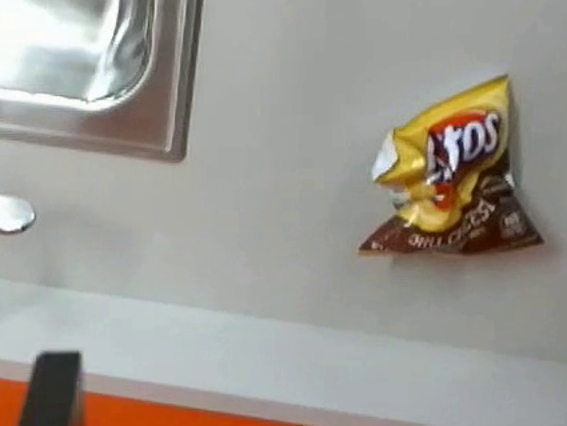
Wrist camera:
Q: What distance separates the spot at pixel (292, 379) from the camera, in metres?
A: 0.715 m
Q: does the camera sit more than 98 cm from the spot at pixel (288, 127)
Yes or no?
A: No
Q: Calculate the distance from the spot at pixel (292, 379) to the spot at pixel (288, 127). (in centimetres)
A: 18.3 cm
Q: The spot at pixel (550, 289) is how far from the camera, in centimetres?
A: 76.0 cm
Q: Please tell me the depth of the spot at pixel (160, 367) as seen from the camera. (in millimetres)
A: 701 mm
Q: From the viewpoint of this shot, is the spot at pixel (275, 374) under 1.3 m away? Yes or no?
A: Yes
